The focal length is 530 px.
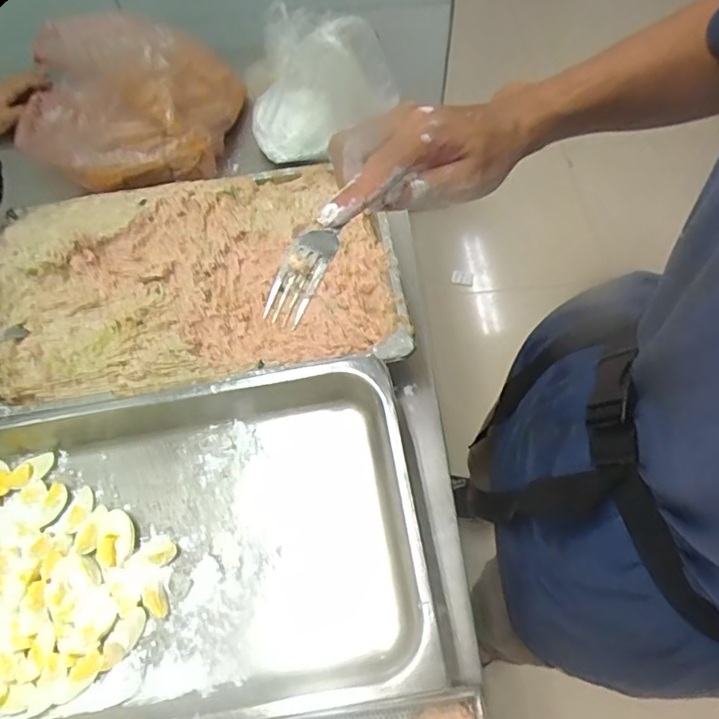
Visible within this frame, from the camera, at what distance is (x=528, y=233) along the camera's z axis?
5.769ft

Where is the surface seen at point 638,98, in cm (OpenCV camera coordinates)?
(20.4, -19.1, 39.0)

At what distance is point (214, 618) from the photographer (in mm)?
544

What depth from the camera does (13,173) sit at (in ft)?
2.69

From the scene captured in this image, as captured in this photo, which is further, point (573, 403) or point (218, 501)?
point (218, 501)

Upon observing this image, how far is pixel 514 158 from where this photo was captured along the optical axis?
0.39m

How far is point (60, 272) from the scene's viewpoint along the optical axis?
68.0 cm

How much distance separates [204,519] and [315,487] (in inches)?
5.05

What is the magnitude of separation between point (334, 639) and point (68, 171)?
0.76 metres

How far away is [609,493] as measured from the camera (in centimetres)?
37.2

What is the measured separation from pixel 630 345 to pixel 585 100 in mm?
182

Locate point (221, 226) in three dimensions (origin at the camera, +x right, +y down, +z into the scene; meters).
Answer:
(-0.187, -0.179, 0.717)

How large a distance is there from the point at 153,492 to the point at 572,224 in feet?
5.37

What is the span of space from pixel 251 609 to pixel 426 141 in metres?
0.48

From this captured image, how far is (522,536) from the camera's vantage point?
1.564 feet

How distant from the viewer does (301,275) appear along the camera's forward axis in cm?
28.3

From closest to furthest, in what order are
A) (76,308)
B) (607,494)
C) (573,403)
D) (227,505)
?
(607,494), (573,403), (227,505), (76,308)

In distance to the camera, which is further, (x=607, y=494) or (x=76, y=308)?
(x=76, y=308)

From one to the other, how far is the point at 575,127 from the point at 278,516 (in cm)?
47.0

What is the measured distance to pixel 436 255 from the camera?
5.800 ft

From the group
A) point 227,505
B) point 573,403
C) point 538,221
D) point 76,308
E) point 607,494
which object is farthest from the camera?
point 538,221

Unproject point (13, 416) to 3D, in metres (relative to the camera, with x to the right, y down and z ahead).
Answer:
(-0.398, 0.065, 0.608)

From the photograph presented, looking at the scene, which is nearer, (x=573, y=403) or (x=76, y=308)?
(x=573, y=403)
